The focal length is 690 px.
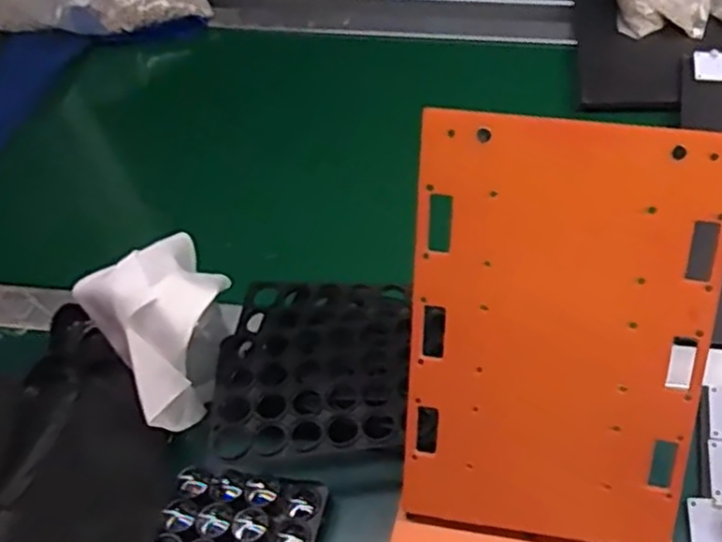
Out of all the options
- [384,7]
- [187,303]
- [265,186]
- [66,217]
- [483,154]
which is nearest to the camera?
[483,154]

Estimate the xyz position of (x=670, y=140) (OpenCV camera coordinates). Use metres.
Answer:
(0.150, -0.063, 0.324)

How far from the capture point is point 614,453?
0.359m

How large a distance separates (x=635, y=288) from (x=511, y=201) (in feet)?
0.260

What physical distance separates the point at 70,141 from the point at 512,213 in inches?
28.46

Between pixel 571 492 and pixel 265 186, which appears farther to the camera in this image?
pixel 265 186

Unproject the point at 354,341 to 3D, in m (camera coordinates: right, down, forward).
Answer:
(-0.003, 0.051, 0.501)

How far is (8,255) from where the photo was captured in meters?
0.898

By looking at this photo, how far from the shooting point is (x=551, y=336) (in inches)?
14.28

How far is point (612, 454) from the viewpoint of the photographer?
360mm

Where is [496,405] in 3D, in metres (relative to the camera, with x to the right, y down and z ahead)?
(0.077, 0.076, 0.378)

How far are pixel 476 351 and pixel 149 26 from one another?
0.687 metres

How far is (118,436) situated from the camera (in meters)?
0.509

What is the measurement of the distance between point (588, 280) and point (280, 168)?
77.9 cm

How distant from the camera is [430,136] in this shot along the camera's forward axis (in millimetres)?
364

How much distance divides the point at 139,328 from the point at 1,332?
0.723 feet

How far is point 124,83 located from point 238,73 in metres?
0.133

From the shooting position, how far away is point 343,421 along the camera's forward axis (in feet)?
1.477

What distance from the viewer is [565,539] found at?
377 millimetres

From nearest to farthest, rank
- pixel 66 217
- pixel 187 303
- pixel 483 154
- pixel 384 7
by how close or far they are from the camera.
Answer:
pixel 483 154 < pixel 187 303 < pixel 384 7 < pixel 66 217

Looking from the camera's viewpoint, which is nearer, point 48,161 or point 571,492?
point 571,492

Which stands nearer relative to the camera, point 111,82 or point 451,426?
point 451,426

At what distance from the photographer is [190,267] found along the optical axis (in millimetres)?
498
